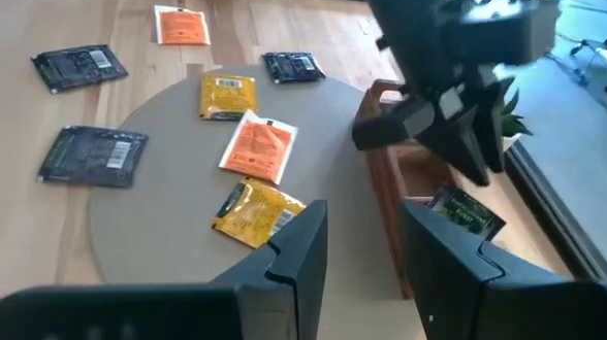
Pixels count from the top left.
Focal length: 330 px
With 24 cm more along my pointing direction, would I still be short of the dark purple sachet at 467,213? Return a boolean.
false
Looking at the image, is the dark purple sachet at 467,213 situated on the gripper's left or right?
right
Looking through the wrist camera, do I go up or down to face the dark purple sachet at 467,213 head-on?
down
